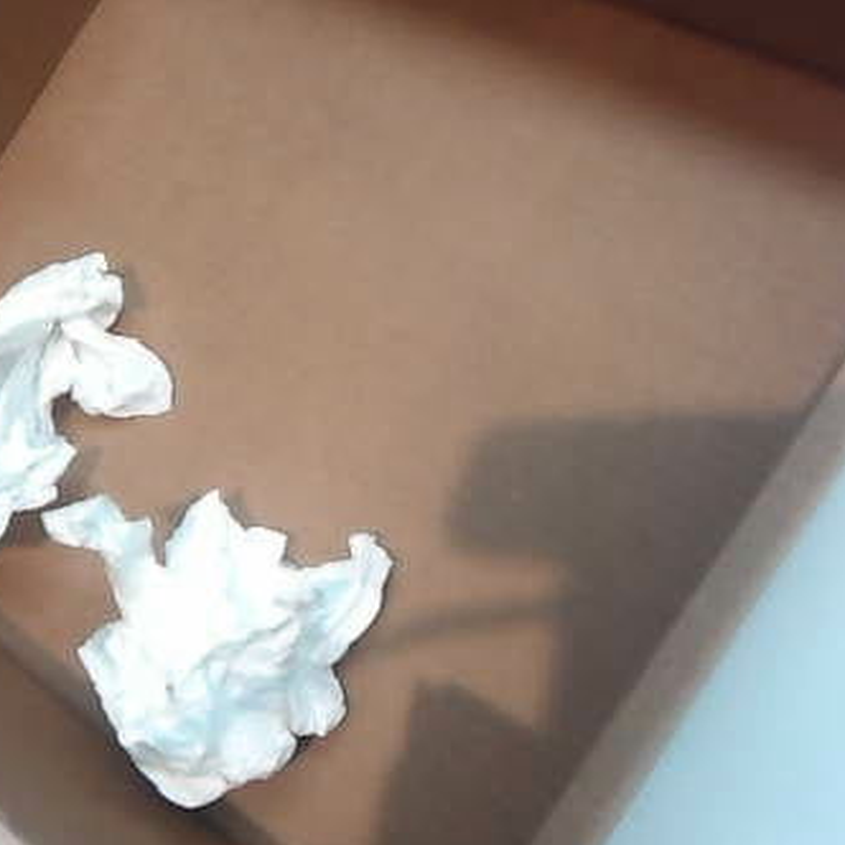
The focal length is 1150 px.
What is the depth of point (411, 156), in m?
0.243
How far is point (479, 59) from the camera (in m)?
0.242
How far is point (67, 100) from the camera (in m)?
0.280
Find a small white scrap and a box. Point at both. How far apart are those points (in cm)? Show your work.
Small white scrap: pixel (209, 675), depth ≈ 19.4 cm
Box: pixel (538, 197), depth ≈ 23.1 cm
Gap across the image ≈ 10.9 cm
Depth gap = 23.1 - 19.4 = 3.7 cm
Distance = √(gap across the image² + depth gap²) = √(10.9² + 3.7²) = 11.5 cm
